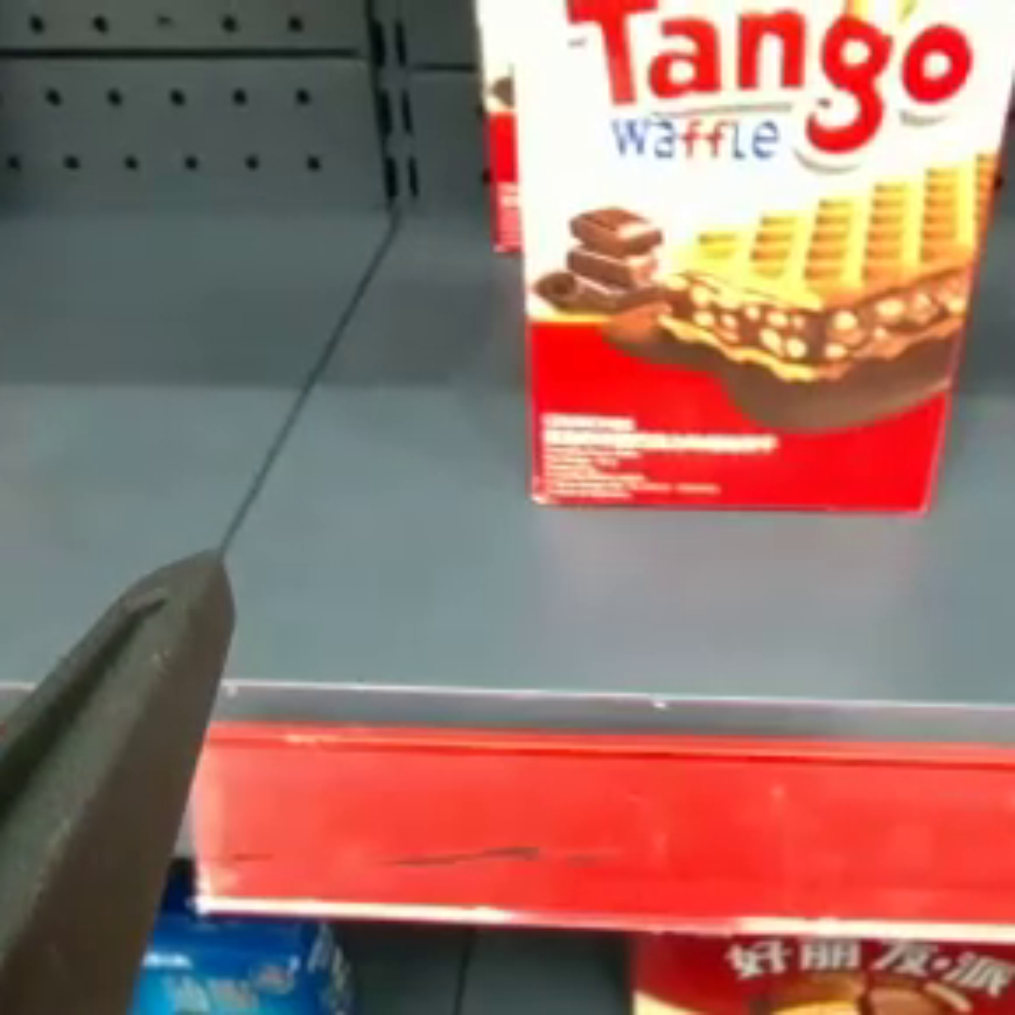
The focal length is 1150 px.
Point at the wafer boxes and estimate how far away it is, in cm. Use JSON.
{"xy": [750, 243], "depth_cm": 23.8}
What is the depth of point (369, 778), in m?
0.235
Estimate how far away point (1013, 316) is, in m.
0.374
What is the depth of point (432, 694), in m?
0.232
